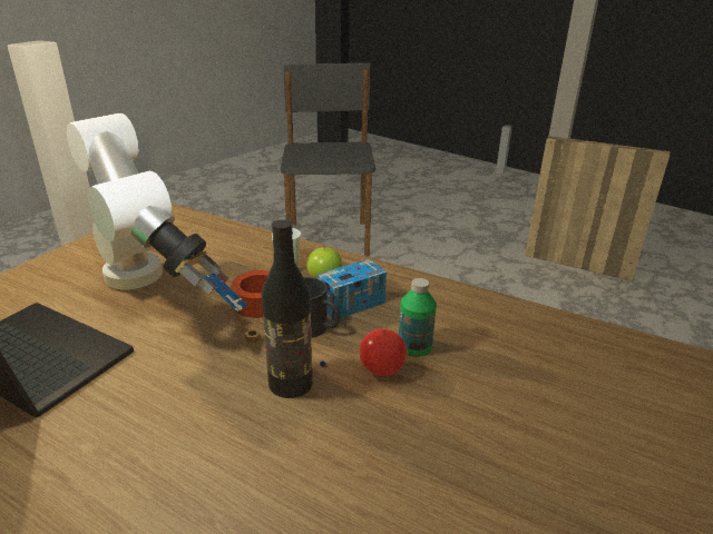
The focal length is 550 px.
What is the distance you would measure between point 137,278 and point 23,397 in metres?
0.410

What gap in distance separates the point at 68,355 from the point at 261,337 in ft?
1.157

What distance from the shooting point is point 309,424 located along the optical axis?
34.00 inches

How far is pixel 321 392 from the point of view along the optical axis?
3.049 feet

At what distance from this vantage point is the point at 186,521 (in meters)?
0.706

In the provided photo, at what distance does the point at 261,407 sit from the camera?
892mm

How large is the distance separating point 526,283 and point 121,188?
2027 mm

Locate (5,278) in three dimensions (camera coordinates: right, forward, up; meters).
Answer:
(-0.821, 1.232, -0.028)

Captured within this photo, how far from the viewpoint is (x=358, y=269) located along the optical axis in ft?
3.751

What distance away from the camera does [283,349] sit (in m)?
0.865

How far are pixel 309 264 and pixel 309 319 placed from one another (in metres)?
0.363

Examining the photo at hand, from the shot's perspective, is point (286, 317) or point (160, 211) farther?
point (160, 211)

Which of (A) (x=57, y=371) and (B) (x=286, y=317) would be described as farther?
(A) (x=57, y=371)

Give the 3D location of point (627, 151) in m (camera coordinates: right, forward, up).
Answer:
(1.109, 2.373, 0.474)

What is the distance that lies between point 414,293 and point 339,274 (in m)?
0.204

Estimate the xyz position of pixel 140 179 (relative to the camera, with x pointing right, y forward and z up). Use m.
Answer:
(-0.373, 0.930, 0.151)

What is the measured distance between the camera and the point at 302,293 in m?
0.835

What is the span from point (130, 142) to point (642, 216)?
2.145 meters

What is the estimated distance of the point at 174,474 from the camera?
0.769m

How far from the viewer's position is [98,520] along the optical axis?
70.1cm
